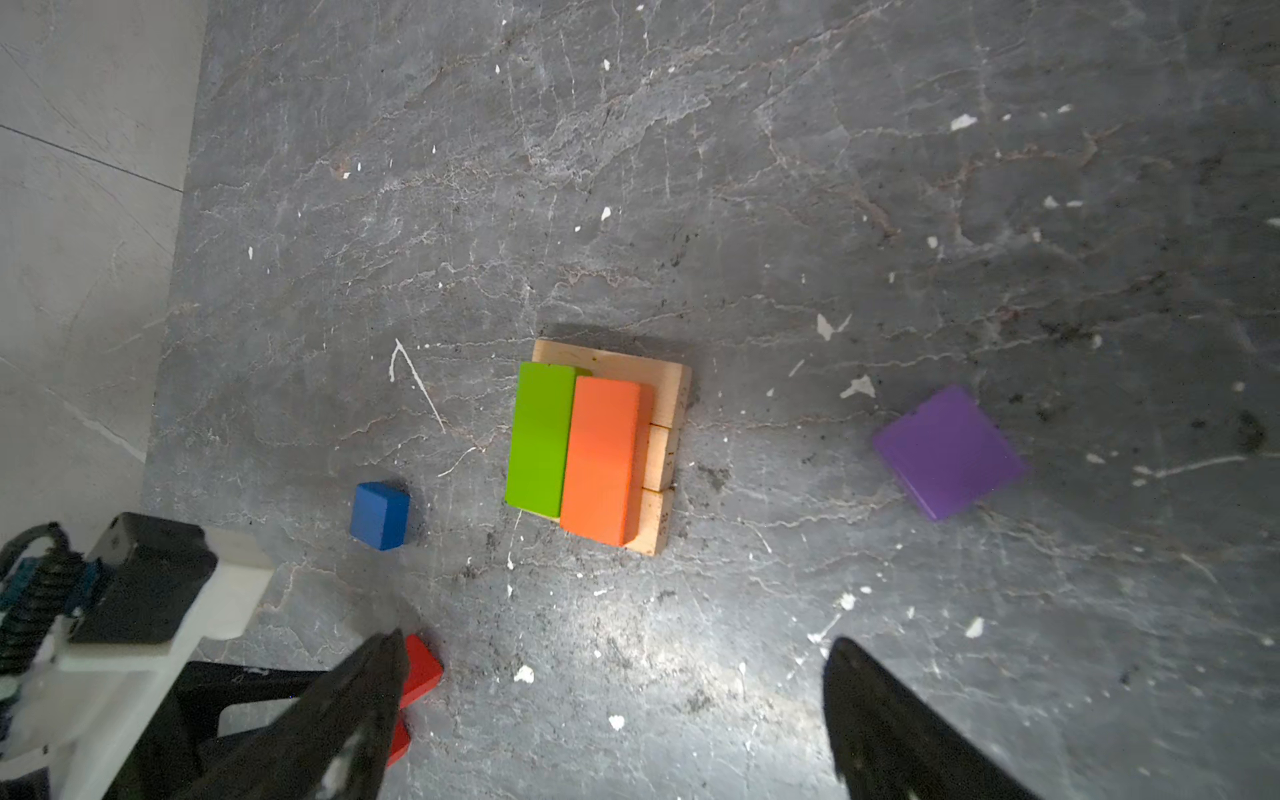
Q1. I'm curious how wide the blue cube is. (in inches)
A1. 1.3 inches

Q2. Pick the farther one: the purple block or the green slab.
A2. the green slab

